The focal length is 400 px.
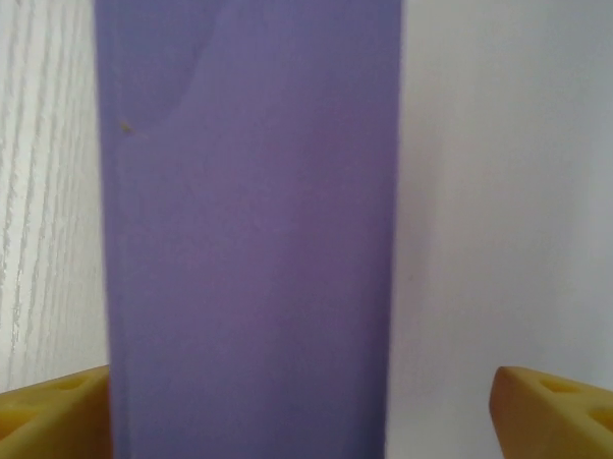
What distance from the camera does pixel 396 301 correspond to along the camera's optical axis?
0.170 m

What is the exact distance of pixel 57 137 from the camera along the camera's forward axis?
0.449 feet

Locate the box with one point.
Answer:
[252, 232]

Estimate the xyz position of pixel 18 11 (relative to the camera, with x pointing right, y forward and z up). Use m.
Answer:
(-0.094, 0.131, 0.071)

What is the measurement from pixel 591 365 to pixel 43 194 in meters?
0.251

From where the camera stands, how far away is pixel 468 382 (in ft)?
0.592

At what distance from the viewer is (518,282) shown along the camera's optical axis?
7.07 inches

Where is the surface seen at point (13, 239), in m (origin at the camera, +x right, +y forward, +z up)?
(-0.101, 0.138, -0.004)

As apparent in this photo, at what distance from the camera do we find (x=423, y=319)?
0.173 meters

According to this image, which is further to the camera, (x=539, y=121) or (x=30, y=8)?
(x=539, y=121)

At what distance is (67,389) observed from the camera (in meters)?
0.078

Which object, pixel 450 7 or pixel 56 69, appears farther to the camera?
pixel 450 7

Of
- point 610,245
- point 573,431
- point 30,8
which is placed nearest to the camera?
point 573,431

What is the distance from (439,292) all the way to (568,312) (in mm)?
70

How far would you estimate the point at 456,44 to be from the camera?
0.533 feet

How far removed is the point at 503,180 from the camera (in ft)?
0.567

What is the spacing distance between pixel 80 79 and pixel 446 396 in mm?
195

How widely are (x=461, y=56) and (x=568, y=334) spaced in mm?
140
